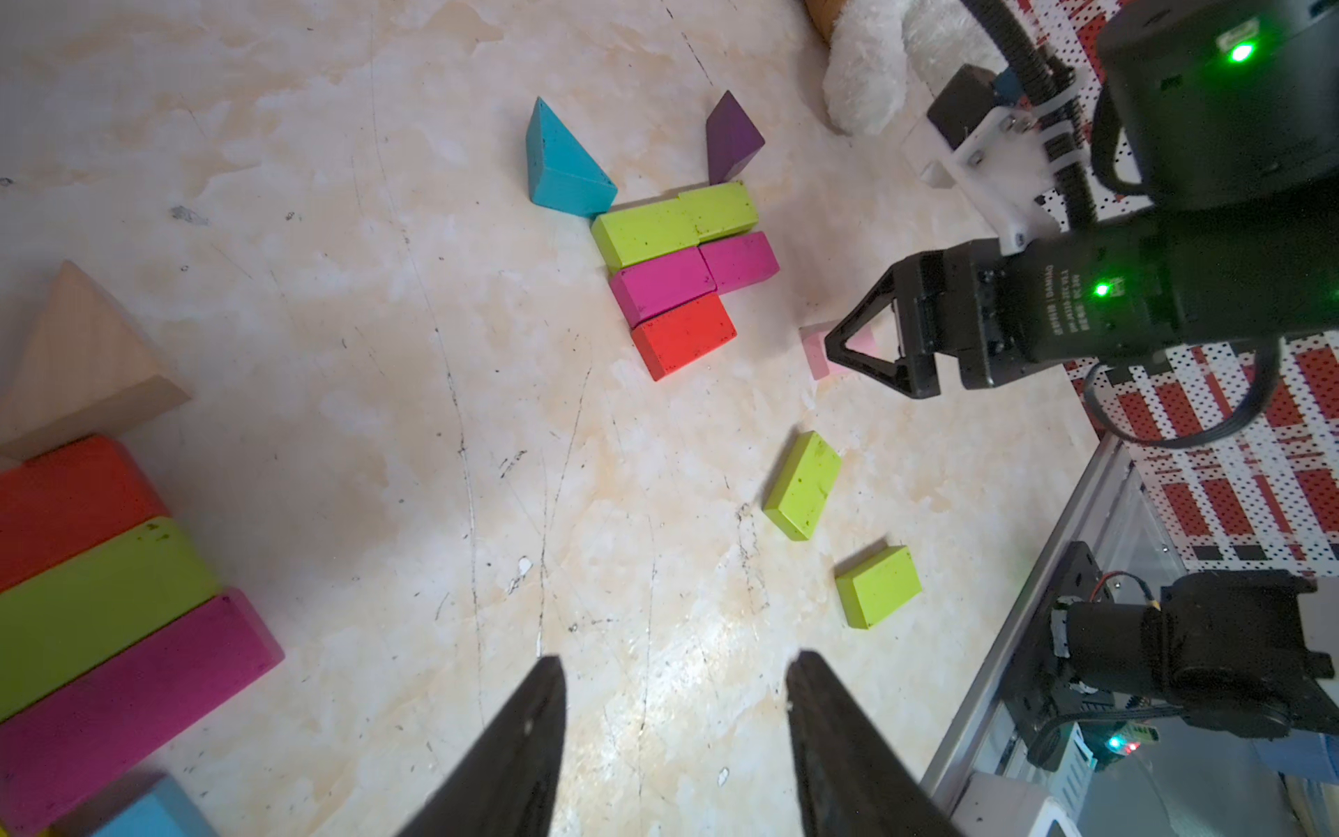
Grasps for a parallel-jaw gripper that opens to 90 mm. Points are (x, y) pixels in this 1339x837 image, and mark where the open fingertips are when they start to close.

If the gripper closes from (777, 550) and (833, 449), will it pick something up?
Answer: Yes

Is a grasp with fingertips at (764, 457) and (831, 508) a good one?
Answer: Yes

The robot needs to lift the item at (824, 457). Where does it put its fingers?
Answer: [[787, 550], [806, 428]]

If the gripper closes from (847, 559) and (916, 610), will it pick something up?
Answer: No

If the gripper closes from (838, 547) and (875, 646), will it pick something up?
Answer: Yes

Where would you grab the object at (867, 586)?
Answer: [[860, 543], [887, 626]]

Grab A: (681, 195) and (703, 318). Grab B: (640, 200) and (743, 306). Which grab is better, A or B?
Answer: B

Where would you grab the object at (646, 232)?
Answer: [[651, 199], [731, 308]]

